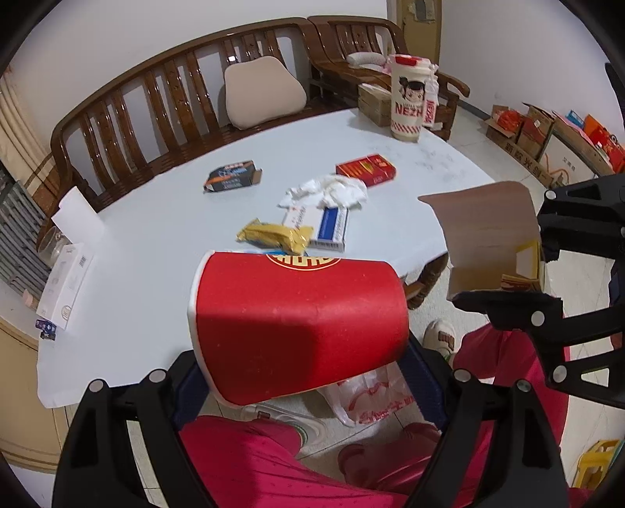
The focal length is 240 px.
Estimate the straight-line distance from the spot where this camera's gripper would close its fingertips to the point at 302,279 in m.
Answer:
0.048

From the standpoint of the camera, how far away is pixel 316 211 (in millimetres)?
322

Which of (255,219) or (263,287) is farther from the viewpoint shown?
(255,219)

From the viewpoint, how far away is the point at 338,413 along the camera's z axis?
0.438 metres

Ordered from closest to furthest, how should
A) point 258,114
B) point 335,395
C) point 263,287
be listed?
1. point 263,287
2. point 335,395
3. point 258,114

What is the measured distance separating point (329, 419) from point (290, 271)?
2.294ft

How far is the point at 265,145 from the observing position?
0.487 meters

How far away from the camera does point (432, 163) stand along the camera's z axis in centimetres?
40.2

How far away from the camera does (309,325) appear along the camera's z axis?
0.273 feet

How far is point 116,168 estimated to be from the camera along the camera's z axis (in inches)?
37.81

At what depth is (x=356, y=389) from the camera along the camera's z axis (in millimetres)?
626

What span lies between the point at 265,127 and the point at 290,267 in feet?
3.888

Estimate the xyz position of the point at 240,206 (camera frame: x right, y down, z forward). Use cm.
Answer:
(-11.5, -9.3, 37.8)

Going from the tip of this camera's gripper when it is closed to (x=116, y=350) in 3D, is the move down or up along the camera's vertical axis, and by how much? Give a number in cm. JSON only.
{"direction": "down", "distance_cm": 9.6}

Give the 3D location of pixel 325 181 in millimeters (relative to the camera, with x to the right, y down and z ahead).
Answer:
(22, -122, 346)

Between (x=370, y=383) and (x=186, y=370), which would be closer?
(x=186, y=370)

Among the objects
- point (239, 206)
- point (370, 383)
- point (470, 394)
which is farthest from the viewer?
point (370, 383)

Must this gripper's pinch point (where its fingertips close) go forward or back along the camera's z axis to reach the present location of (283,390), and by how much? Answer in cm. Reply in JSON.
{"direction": "back", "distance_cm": 4.4}

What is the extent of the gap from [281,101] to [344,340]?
1.268 metres

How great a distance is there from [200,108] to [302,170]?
1.076 m

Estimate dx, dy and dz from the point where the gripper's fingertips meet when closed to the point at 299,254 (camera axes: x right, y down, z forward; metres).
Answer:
(-0.012, -0.044, 0.141)

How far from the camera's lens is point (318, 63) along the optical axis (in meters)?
0.978

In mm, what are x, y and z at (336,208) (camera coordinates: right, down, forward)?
(35, -74, 321)

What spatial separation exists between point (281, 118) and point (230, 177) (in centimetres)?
92.3

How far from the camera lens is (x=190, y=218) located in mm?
377

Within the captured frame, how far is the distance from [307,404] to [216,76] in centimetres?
159.0

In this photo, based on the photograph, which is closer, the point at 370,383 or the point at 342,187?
the point at 342,187
